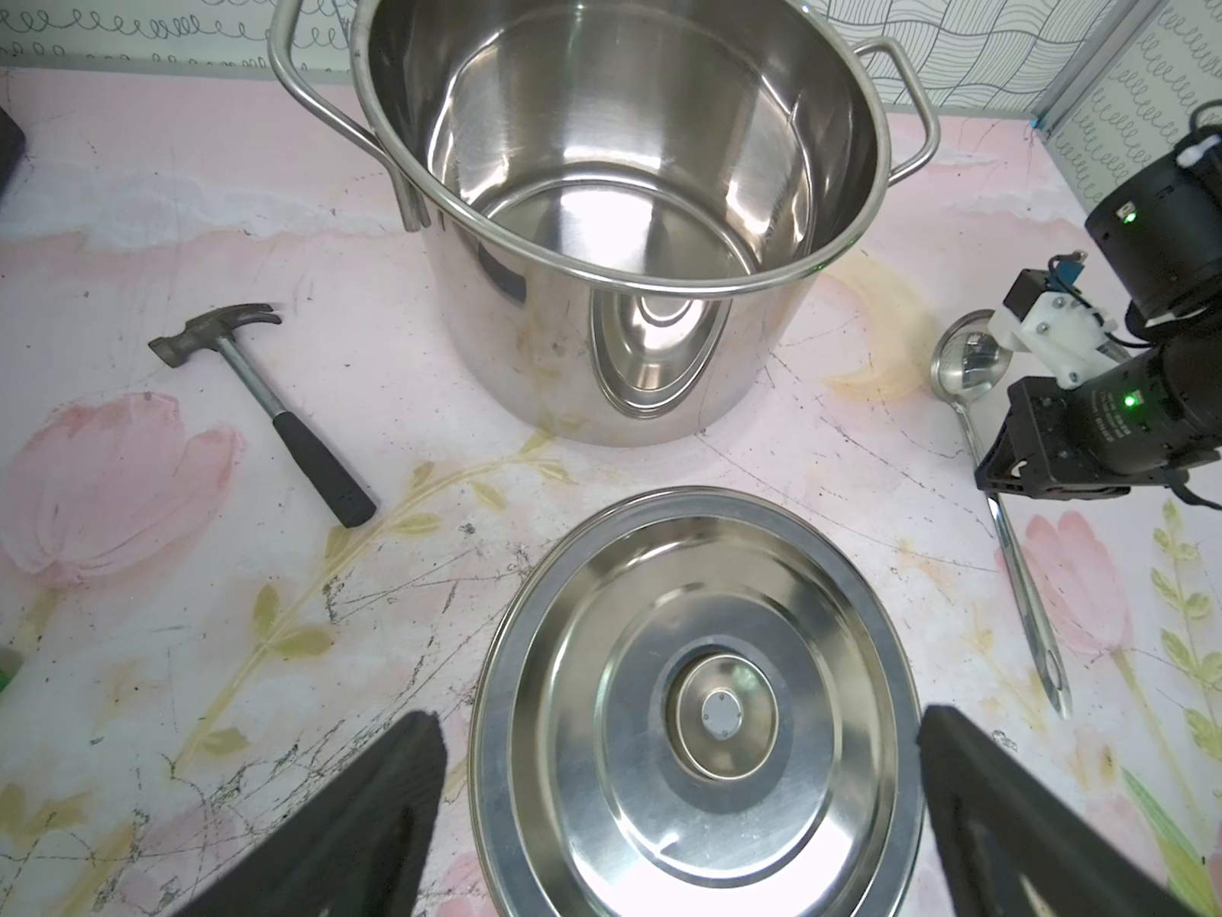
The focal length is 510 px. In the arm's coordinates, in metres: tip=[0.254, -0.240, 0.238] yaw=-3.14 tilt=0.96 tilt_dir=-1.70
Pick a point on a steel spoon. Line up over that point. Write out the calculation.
Steel spoon: pixel (1018, 588)
Going straight down, the gripper lands at: (608, 736)
Error right in the image ≈ 0.294 m
Error up in the image ≈ 0.091 m
Image right, in the arm's axes = (cos(yaw), sin(yaw)) = (cos(-3.14), sin(-3.14)) = (-1.000, -0.002)
Image up, in the arm's axes = (-sin(yaw), cos(yaw)) = (0.002, -1.000)
Move = error right × image right + error up × image up = 0.294 × (-1.000, -0.002) + 0.091 × (0.002, -1.000) = (-0.294, -0.092) m
Goal = tip + move = (0.254, -0.240) + (-0.294, -0.092) = (-0.040, -0.332) m
Length of the move = √((-0.294)² + (-0.092)²) = 0.308 m
Lined up to begin with (within 0.02 m)? 0.308 ≥ 0.02, so no
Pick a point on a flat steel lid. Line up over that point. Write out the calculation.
Flat steel lid: pixel (710, 698)
Going straight down, the gripper lands at: (608, 736)
Error right in the image ≈ 0.056 m
Error up in the image ≈ 0.018 m
Image right, in the arm's axes = (cos(yaw), sin(yaw)) = (cos(-3.14), sin(-3.14)) = (-1.000, -0.002)
Image up, in the arm's axes = (-sin(yaw), cos(yaw)) = (0.002, -1.000)
Move = error right × image right + error up × image up = 0.056 × (-1.000, -0.002) + 0.018 × (0.002, -1.000) = (-0.056, -0.018) m
Goal = tip + move = (0.254, -0.240) + (-0.056, -0.018) = (0.198, -0.258) m
Length of the move = √((-0.056)² + (-0.018)²) = 0.059 m
Lined up to begin with (within 0.02 m)? 0.059 ≥ 0.02, so no
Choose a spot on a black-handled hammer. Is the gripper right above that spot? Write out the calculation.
Black-handled hammer: pixel (266, 397)
Going straight down, the gripper lands at: (608, 736)
Error right in the image ≈ -0.219 m
Error up in the image ≈ 0.171 m
Image right, in the arm's axes = (cos(yaw), sin(yaw)) = (cos(-3.14), sin(-3.14)) = (-1.000, -0.002)
Image up, in the arm's axes = (-sin(yaw), cos(yaw)) = (0.002, -1.000)
Move = error right × image right + error up × image up = -0.219 × (-1.000, -0.002) + 0.171 × (0.002, -1.000) = (0.219, -0.171) m
Goal = tip + move = (0.254, -0.240) + (0.219, -0.171) = (0.473, -0.411) m
Length of the move = √(0.219² + (-0.171)²) = 0.278 m
Lined up (within 0.02 m)? 0.278 ≥ 0.02, so no
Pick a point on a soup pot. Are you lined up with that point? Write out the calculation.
Soup pot: pixel (615, 199)
Going straight down, the gripper lands at: (608, 736)
Error right in the image ≈ -0.018 m
Error up in the image ≈ 0.381 m
Image right, in the arm's axes = (cos(yaw), sin(yaw)) = (cos(-3.14), sin(-3.14)) = (-1.000, -0.002)
Image up, in the arm's axes = (-sin(yaw), cos(yaw)) = (0.002, -1.000)
Move = error right × image right + error up × image up = -0.018 × (-1.000, -0.002) + 0.381 × (0.002, -1.000) = (0.019, -0.381) m
Goal = tip + move = (0.254, -0.240) + (0.019, -0.381) = (0.273, -0.621) m
Length of the move = √(0.019² + (-0.381)²) = 0.381 m
Lined up (within 0.02 m)? 0.381 ≥ 0.02, so no
